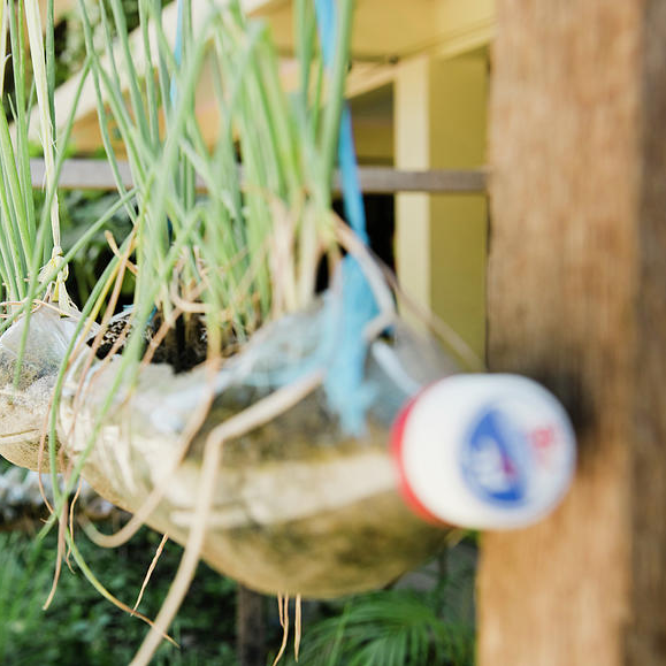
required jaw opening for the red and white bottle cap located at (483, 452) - 3 centimeters
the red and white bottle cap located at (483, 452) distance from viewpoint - 27 centimeters
